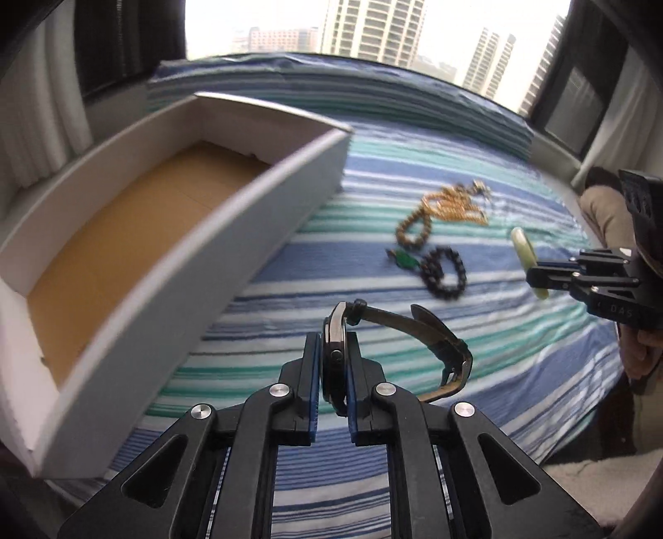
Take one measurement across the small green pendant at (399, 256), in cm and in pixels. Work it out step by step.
Physical size ≈ 4.1 cm
Endpoints: (388, 249), (415, 268)
Apparent size = √((415 − 388)² + (268 − 249)²) = 33 px
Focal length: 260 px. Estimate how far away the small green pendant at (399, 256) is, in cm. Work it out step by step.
Distance from the camera = focal length × physical size / apparent size = 260 × 4.1 / 33 = 32.3 cm
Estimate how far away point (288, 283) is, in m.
0.260
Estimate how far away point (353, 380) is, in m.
0.082
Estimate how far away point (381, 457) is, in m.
0.176
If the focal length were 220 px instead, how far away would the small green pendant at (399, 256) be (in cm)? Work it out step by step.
Distance from the camera = focal length × physical size / apparent size = 220 × 4.1 / 33 = 27.3 cm
